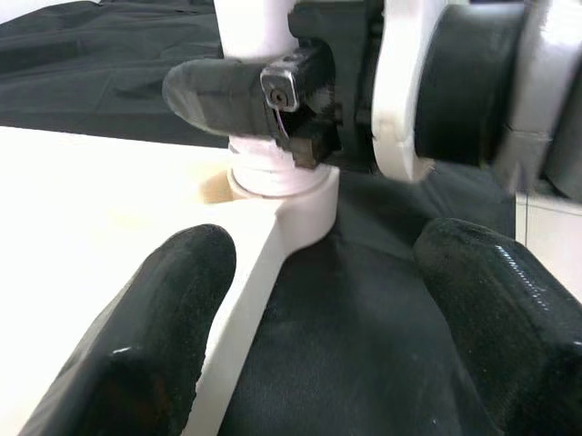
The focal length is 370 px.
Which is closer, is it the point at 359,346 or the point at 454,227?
the point at 454,227

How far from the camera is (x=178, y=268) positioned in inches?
2.88

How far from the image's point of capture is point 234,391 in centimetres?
14.3

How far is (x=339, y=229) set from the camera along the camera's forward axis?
0.20m

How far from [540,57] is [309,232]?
0.410 ft

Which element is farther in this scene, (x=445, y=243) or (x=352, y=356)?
(x=352, y=356)

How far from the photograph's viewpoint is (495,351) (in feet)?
0.21

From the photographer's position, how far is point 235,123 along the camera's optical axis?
12.1 centimetres

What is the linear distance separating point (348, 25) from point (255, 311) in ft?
0.36

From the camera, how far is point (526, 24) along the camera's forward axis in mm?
84

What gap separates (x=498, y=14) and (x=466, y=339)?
7.7 centimetres

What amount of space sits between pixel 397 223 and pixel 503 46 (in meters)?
0.13

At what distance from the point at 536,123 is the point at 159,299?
8.9 cm

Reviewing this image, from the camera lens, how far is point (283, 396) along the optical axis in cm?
14.2

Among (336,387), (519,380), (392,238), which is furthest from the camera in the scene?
(392,238)

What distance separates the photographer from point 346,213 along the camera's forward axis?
211 mm

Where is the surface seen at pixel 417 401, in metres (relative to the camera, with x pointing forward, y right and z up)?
(0.135, 0.044, -0.068)

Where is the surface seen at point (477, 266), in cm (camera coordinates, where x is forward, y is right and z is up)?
(7.3, 3.6, -1.0)

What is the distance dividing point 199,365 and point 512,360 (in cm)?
5.8

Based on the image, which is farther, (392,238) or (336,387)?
(392,238)

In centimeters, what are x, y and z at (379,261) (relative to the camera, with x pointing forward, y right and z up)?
(18.4, 4.1, -2.2)

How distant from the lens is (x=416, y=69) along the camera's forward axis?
9.0 centimetres

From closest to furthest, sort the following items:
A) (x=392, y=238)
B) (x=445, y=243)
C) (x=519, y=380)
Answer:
1. (x=519, y=380)
2. (x=445, y=243)
3. (x=392, y=238)
